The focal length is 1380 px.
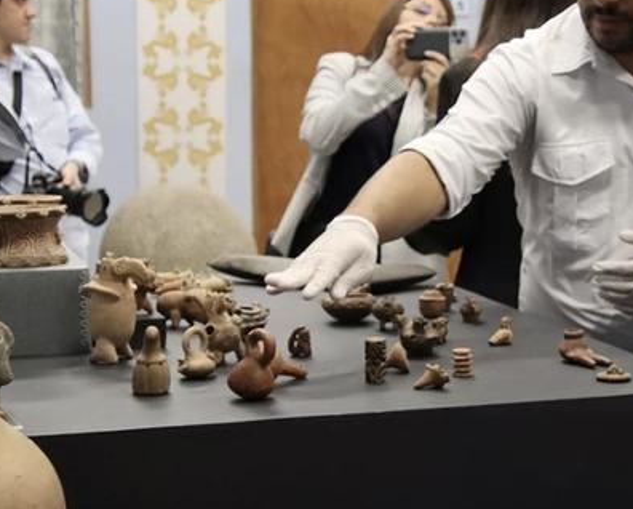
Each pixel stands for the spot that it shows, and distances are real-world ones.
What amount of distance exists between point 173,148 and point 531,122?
176 inches

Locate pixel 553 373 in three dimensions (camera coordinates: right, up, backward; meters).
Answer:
(0.40, -0.20, -2.29)

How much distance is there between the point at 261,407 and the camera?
2.07 m

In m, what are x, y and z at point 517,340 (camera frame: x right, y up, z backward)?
(0.38, -0.16, -2.58)

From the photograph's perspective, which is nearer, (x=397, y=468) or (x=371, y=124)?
(x=397, y=468)

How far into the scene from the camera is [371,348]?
219cm

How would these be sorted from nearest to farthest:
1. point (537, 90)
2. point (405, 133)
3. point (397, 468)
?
point (397, 468)
point (537, 90)
point (405, 133)

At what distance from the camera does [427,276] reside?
10.8 ft

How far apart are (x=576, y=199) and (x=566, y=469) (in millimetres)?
918

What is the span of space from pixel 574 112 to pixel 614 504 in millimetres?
1010

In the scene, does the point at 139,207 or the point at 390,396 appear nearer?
the point at 390,396

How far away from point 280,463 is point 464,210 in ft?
5.17

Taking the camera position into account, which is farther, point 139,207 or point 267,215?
point 267,215

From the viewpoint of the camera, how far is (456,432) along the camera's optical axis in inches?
81.9

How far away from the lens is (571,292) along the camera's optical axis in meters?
2.97

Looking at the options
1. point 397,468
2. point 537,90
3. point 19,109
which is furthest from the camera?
point 19,109

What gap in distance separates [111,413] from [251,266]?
1.35 meters

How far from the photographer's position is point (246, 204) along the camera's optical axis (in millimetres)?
7405

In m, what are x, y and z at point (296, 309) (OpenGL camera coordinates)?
(-0.04, -0.12, -2.99)

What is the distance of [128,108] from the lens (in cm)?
717

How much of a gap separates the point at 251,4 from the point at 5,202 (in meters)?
4.99

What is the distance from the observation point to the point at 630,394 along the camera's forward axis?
215 centimetres

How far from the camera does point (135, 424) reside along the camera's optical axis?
1950 millimetres
